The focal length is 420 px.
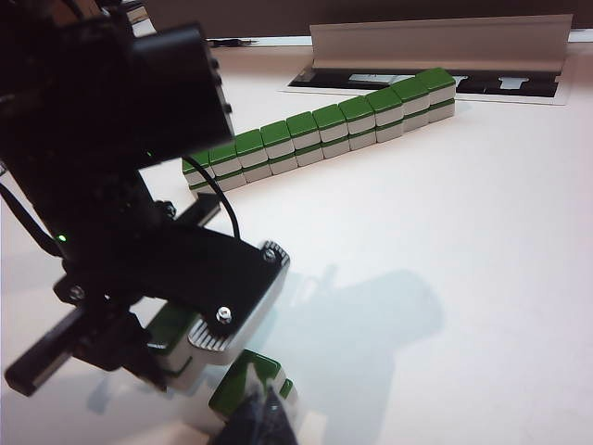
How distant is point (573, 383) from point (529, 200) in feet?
0.560

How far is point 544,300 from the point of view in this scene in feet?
1.030

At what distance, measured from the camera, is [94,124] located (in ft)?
0.632

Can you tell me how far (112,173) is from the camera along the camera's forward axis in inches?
8.40

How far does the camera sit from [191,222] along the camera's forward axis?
291mm

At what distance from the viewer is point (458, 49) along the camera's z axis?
58.4 centimetres

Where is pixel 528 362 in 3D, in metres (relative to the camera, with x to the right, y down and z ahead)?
(0.153, 0.095, 0.285)

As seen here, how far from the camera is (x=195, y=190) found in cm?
50.1

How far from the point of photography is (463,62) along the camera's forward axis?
58.6 centimetres

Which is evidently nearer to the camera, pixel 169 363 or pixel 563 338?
pixel 169 363

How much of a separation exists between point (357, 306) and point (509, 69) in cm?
40.0

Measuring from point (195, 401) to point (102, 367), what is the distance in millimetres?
116

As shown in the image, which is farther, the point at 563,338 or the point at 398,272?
the point at 398,272

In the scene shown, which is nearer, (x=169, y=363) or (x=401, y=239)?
(x=169, y=363)

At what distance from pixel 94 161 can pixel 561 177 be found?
0.392m

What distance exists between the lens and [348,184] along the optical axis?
46.3 cm

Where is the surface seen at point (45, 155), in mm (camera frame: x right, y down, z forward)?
(-118, -30, 195)
